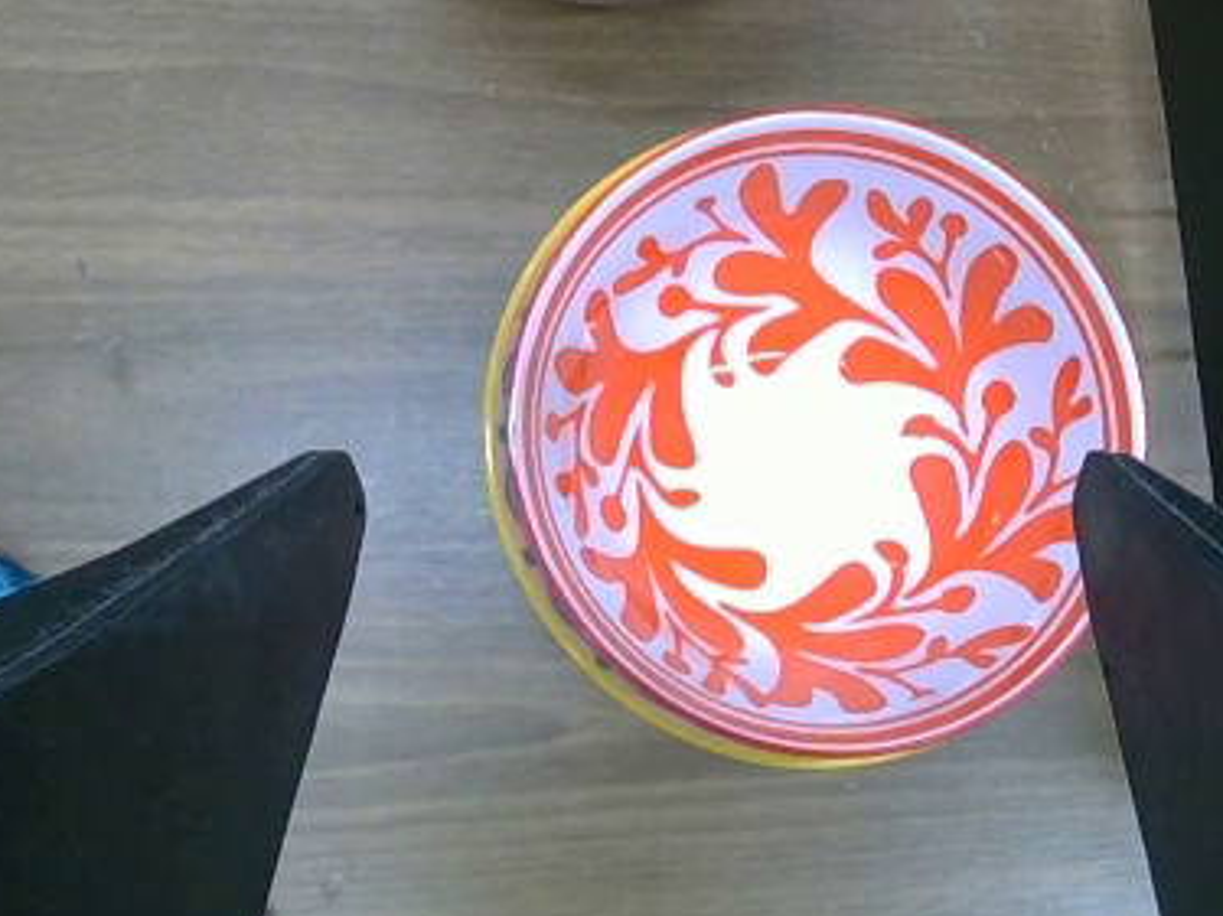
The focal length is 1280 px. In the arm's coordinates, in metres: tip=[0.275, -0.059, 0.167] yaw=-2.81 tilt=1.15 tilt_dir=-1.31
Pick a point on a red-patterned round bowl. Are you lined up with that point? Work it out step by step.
Red-patterned round bowl: pixel (823, 425)
Spot straight below the gripper: (660, 560)
Gap right in the image ≈ 0.035 m
Gap up in the image ≈ 0.030 m
Image right, in the arm's axes = (cos(yaw), sin(yaw)) = (cos(-2.81), sin(-2.81)) = (-0.946, -0.326)
Image up, in the arm's axes = (-sin(yaw), cos(yaw)) = (0.326, -0.946)
Move = gap right * image right + gap up * image up = 0.035 * (-0.946, -0.326) + 0.030 * (0.326, -0.946) = (-0.023, -0.040) m
Target = tip + move = (0.275, -0.059) + (-0.023, -0.040) = (0.252, -0.099) m
Length of the move = sqrt((-0.023)^2 + (-0.040)^2) = 0.046 m
Lined up (within 0.02 m)? 0.046 >= 0.02, so no
